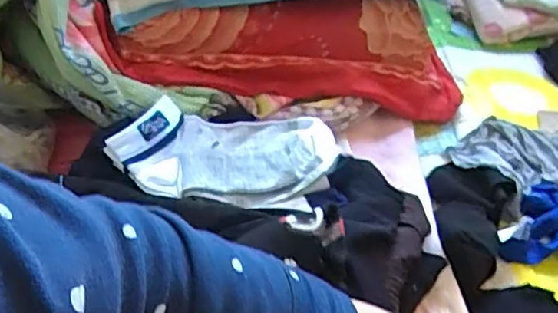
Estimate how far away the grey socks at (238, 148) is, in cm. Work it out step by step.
Edge pixels: (106, 139), (331, 170)
Physical size ≈ 20.8 cm
Size in pixels = √((331 − 106)² + (170 − 139)²) = 227 px
Focal length ≈ 590 px
Depth = focal length × physical size / size in pixels = 590 × 20.8 / 227 = 54.1 cm
